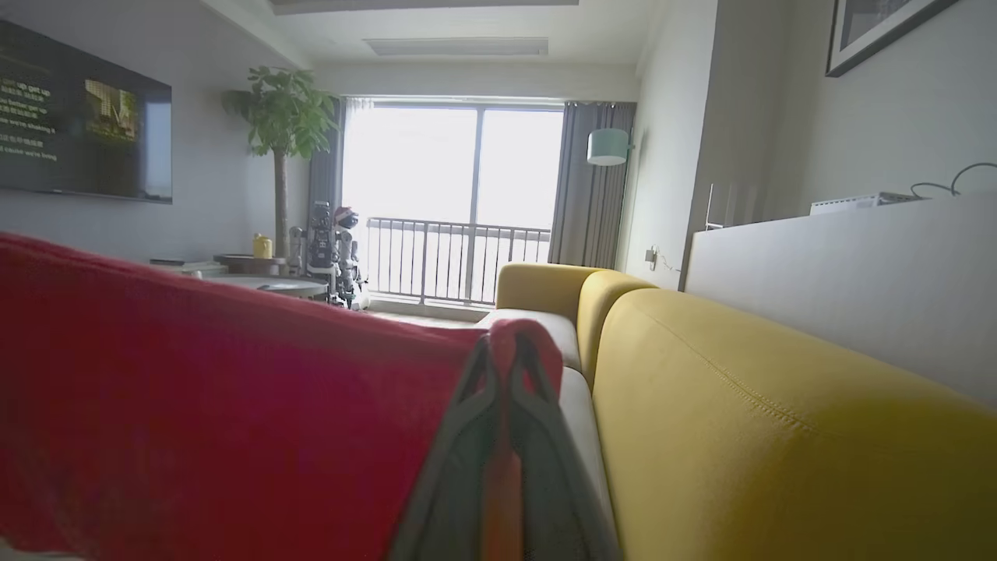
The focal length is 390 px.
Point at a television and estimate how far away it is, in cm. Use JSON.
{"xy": [84, 110], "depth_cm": 189.0}
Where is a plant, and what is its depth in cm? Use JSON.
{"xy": [285, 110], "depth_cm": 292.4}
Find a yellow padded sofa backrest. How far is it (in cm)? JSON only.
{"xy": [790, 453], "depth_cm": 33.8}
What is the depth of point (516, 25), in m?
2.775
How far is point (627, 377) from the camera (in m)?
0.954
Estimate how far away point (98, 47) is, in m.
1.958
